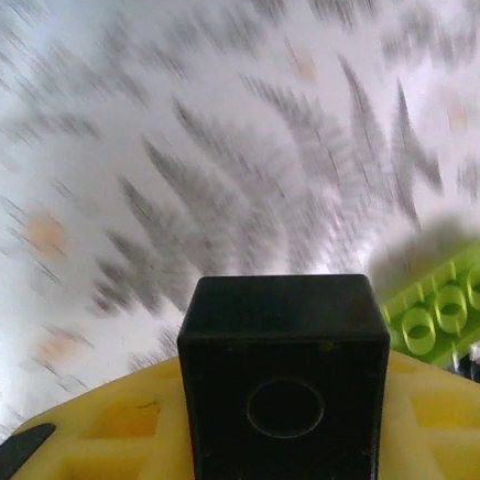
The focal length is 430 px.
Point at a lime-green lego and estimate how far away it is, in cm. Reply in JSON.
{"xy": [459, 304], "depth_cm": 17.1}
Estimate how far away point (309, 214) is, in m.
0.18
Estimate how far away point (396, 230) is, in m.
0.19
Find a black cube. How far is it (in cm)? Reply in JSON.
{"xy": [283, 353], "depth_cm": 6.0}
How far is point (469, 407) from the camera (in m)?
0.07
